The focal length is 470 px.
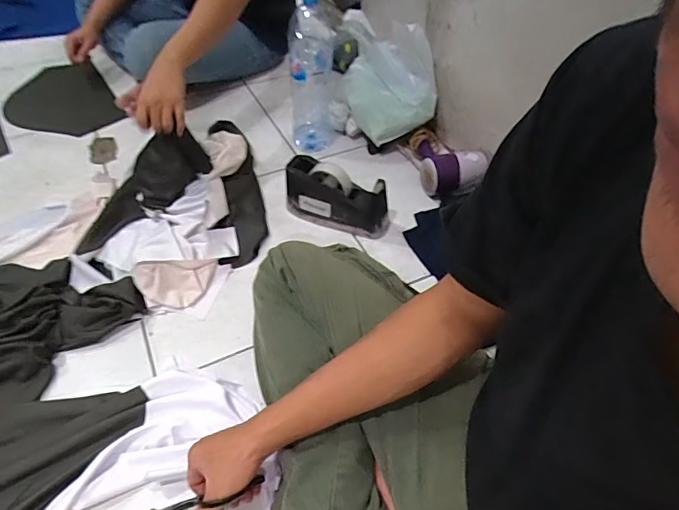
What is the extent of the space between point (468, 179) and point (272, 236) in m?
0.399

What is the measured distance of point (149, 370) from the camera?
68.4 cm

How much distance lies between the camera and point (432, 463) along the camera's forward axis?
0.489m

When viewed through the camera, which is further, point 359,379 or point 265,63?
point 265,63

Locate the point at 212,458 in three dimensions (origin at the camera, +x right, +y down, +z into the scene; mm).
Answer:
(-136, 218, 500)

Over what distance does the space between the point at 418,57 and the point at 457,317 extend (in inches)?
27.38

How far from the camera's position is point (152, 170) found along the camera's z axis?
89.8cm

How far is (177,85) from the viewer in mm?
893

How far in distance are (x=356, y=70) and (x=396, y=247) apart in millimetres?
498

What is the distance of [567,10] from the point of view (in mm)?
760

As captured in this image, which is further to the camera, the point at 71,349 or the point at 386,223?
the point at 386,223

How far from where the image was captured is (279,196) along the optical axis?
946 mm

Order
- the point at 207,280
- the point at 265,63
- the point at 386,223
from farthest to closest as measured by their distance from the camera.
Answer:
the point at 265,63
the point at 386,223
the point at 207,280

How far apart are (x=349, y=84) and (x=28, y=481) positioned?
0.921m

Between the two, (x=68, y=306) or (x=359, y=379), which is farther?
(x=68, y=306)

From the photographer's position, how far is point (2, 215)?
899 mm

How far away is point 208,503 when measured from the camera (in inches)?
19.25

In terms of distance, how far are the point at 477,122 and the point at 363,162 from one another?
255 millimetres

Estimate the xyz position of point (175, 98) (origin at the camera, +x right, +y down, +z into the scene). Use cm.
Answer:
(-31.6, -29.9, 89.9)

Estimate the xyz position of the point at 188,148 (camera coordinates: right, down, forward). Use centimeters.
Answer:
(-30.5, -21.5, 94.2)

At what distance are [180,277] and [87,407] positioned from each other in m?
0.233

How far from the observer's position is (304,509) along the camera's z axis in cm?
48.1

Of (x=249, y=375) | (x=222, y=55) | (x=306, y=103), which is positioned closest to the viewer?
(x=249, y=375)
